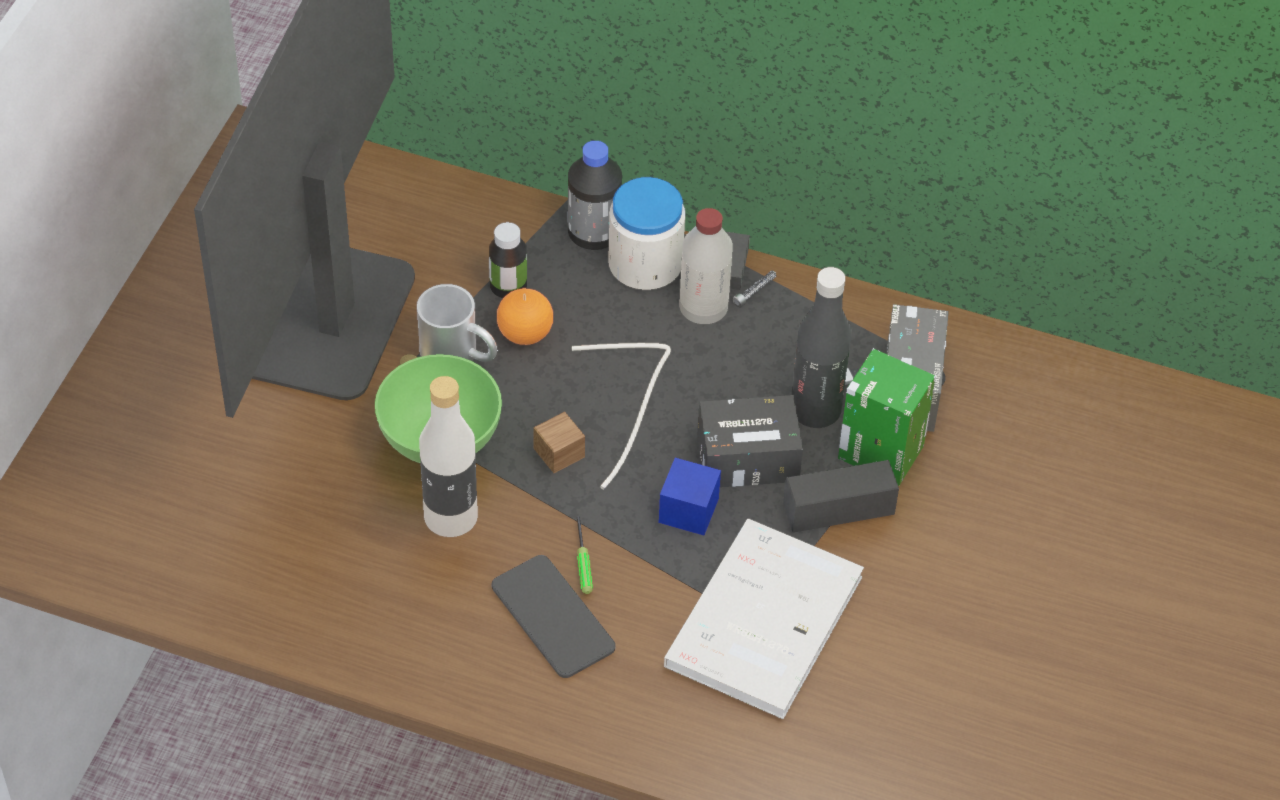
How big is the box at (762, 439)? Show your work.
Actual size: about 11.5 cm
Edge pixels: (699, 445), (800, 437)
Size in the image = sqrt((800 - 699)^2 + (445 - 437)^2) = 101 px
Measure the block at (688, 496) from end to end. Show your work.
Actual size: about 7.5 cm
Edge pixels: (680, 528), (698, 464)
Size in the image = sqrt((698 - 680)^2 + (528 - 464)^2) = 66 px
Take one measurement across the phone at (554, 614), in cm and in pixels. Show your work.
Actual size: about 7.1 cm
Edge pixels: (528, 635), (578, 596)
Size in the image = sqrt((578 - 528)^2 + (635 - 596)^2) = 63 px
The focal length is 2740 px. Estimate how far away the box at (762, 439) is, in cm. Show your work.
Distance from the camera = focal length * actual size / size in the image = 2740 * 11.5 / 101 = 312.0 cm
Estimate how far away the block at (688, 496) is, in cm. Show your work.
Distance from the camera = focal length * actual size / size in the image = 2740 * 7.5 / 66 = 311.4 cm
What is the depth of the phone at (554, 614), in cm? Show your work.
Distance from the camera = focal length * actual size / size in the image = 2740 * 7.1 / 63 = 308.8 cm
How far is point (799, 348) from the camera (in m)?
3.084
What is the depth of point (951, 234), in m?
3.585
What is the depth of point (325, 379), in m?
3.184
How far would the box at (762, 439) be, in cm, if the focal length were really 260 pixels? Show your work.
Distance from the camera = focal length * actual size / size in the image = 260 * 11.5 / 101 = 29.6 cm
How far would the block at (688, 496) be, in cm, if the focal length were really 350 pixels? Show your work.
Distance from the camera = focal length * actual size / size in the image = 350 * 7.5 / 66 = 39.8 cm
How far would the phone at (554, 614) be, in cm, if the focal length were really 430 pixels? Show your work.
Distance from the camera = focal length * actual size / size in the image = 430 * 7.1 / 63 = 48.5 cm
